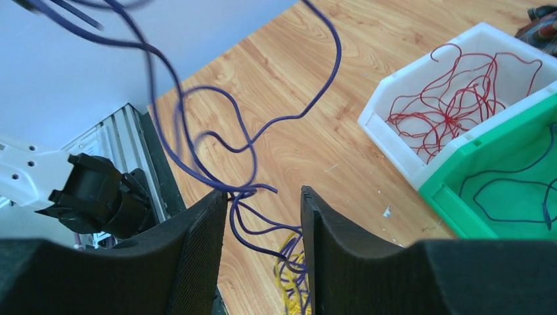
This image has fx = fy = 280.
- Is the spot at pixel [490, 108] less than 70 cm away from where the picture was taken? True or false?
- True
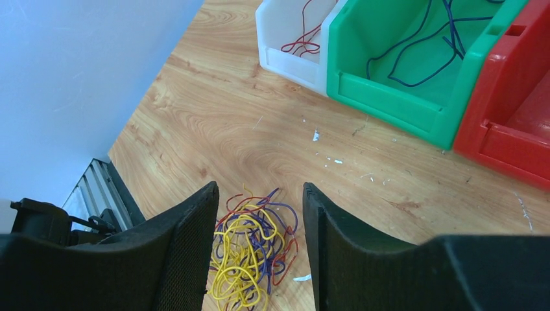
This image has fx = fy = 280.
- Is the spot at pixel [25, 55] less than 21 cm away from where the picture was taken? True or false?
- False
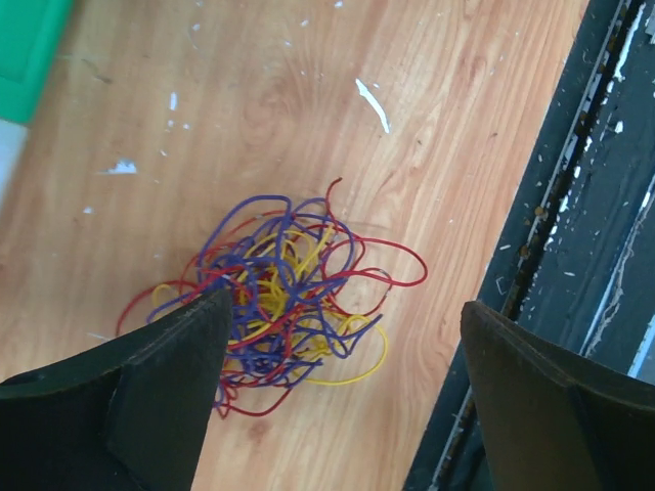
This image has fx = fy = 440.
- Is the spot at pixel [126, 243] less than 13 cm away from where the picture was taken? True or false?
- False
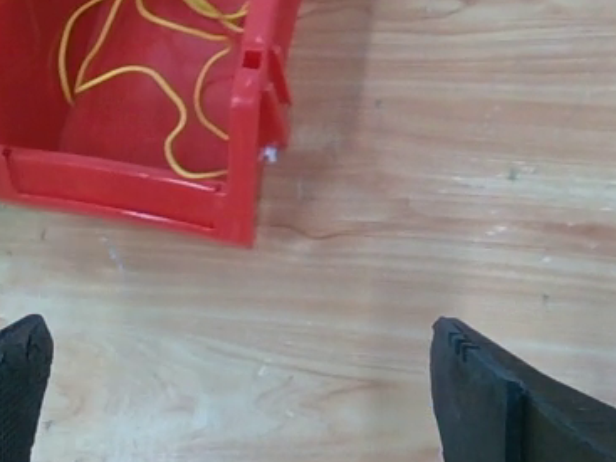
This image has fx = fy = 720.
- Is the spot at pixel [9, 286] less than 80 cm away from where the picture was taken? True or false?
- True
